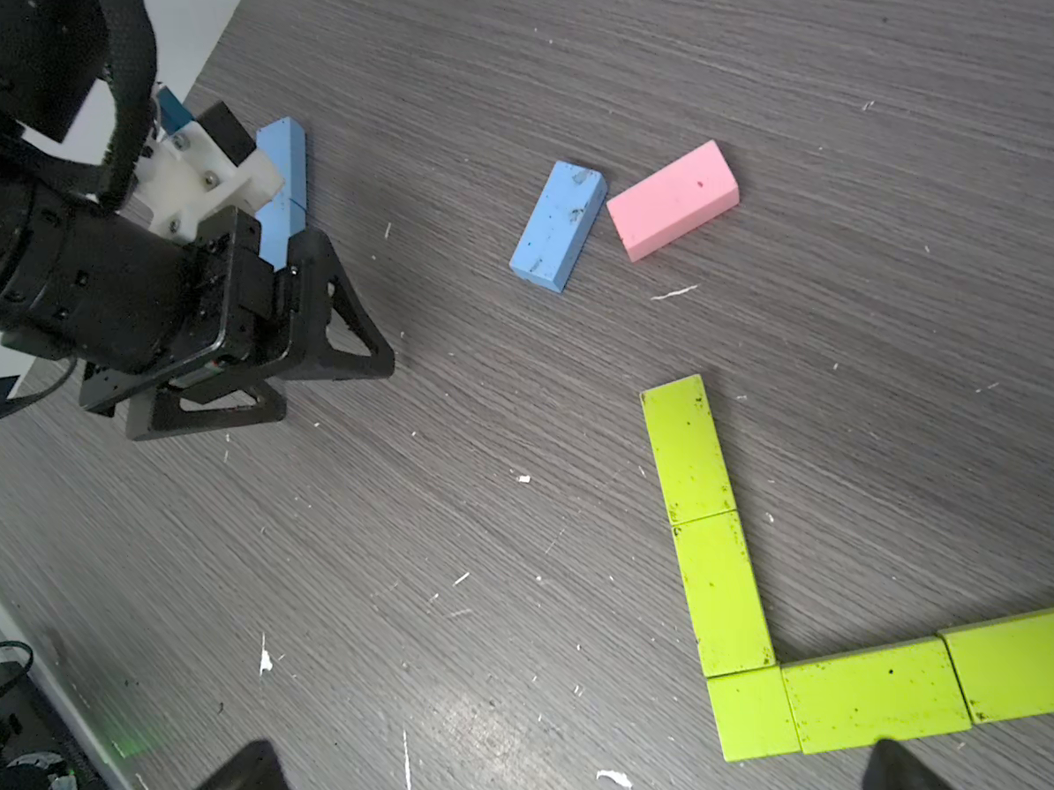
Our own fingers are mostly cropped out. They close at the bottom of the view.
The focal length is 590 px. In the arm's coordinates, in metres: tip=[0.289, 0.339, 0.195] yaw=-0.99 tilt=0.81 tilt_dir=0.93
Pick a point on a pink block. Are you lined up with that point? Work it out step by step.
Pink block: at (692, 191)
Spot straight below the gripper: (725, 673)
Gap right in the image ≈ -0.002 m
Gap up in the image ≈ 0.208 m
Image right, in the arm's axes = (cos(yaw), sin(yaw)) = (cos(-0.99), sin(-0.99)) = (0.549, -0.836)
Image up, in the arm's axes = (-sin(yaw), cos(yaw)) = (0.836, 0.549)
Move = gap right · image right + gap up · image up = -0.002 · (0.549, -0.836) + 0.208 · (0.836, 0.549) = (0.173, 0.116) m
New position = tip + move = (0.289, 0.339) + (0.173, 0.116) = (0.462, 0.455) m
Length of the move = √(0.173² + 0.116²) = 0.208 m
Lined up (within 0.02 m)? 0.208 ≥ 0.02, so no
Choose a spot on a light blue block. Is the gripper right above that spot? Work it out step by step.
Light blue block: at (574, 191)
Spot straight below the gripper: (725, 673)
Gap right in the image ≈ -0.064 m
Gap up in the image ≈ 0.223 m
Image right, in the arm's axes = (cos(yaw), sin(yaw)) = (cos(-0.99), sin(-0.99)) = (0.549, -0.836)
Image up, in the arm's axes = (-sin(yaw), cos(yaw)) = (0.836, 0.549)
Move = gap right · image right + gap up · image up = -0.064 · (0.549, -0.836) + 0.223 · (0.836, 0.549) = (0.151, 0.176) m
New position = tip + move = (0.289, 0.339) + (0.151, 0.176) = (0.440, 0.515) m
Length of the move = √(0.151² + 0.176²) = 0.232 m
Lined up (within 0.02 m)? 0.232 ≥ 0.02, so no
